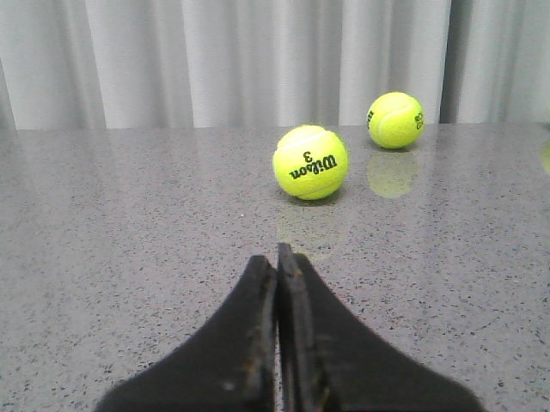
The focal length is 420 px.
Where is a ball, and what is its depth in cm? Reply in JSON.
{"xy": [310, 156], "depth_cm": 37.5}
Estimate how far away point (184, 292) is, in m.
0.280
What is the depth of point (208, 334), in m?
0.077
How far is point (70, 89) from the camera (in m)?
0.718
